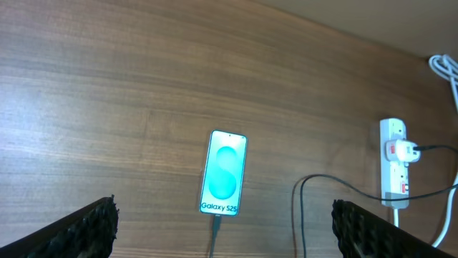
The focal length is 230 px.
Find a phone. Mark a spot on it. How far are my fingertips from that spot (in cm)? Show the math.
Where the fingertips would meet: pixel (227, 211), depth ≈ 9.5 cm
Phone: pixel (226, 154), depth ≈ 42.7 cm
Ahead = object depth − fingertip depth = 42.7 − 9.5 = 33.2 cm
Right of the fingertips ≈ -0.5 cm
Down from the fingertips ≈ 1.2 cm
Distance = √(ahead² + right² + down²) = √(33.2² + (-0.5)² + 1.2²) = 33.2 cm
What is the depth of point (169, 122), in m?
0.41
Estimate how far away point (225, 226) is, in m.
0.41
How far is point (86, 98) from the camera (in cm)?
38.0
